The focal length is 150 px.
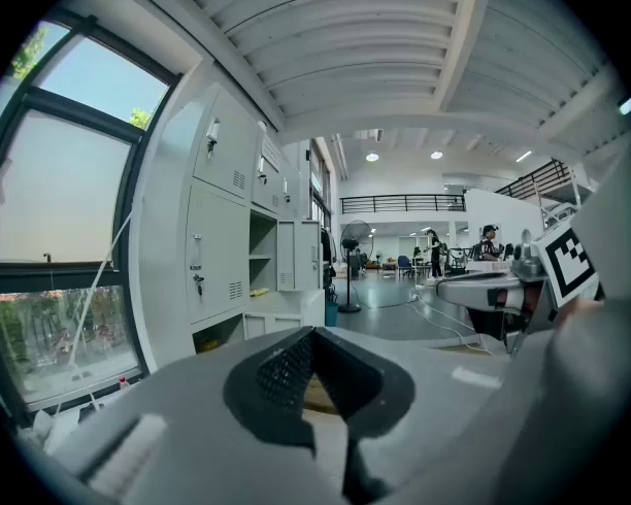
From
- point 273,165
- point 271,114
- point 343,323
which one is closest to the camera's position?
point 273,165

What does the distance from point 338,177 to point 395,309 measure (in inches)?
194.22

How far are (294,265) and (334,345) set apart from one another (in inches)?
32.32

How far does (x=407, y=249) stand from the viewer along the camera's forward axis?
5.209 metres

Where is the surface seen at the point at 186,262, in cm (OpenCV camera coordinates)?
(-36.6, 2.9, 36.3)

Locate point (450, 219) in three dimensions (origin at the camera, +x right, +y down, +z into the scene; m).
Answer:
(5.222, -1.281, 4.893)

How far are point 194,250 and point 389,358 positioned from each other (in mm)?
515

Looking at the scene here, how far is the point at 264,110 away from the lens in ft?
4.136

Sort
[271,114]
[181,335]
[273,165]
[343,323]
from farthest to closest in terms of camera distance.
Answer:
[343,323]
[271,114]
[273,165]
[181,335]

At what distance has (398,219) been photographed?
5186 mm

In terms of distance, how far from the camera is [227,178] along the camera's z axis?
504 mm

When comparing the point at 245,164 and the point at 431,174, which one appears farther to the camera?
the point at 431,174

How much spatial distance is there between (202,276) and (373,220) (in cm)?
565.0

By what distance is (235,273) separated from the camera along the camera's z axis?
55.9 cm

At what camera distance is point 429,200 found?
4.960 meters

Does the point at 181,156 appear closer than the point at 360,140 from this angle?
Yes

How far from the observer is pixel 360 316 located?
2.048m

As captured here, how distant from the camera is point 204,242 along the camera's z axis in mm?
426

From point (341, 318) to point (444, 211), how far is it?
6.015 metres

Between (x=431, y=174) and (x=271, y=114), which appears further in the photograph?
(x=431, y=174)

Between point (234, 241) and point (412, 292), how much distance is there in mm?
3605

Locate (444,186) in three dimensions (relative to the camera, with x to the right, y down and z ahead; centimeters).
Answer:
(498.3, -253.4, 471.6)

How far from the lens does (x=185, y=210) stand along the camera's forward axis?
1.168 ft
